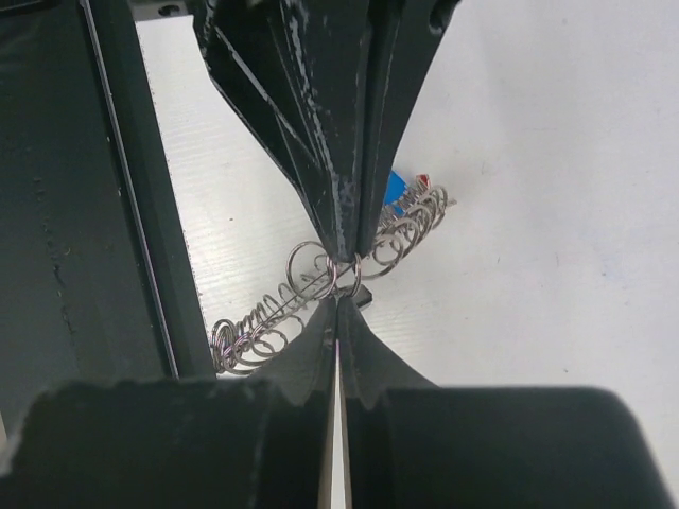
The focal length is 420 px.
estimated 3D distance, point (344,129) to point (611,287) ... 0.29 metres
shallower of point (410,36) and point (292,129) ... point (410,36)
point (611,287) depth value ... 0.30 metres
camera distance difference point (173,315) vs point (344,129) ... 0.21 metres
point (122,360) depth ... 0.31 metres
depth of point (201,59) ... 0.30 metres
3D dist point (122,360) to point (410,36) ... 0.31 metres
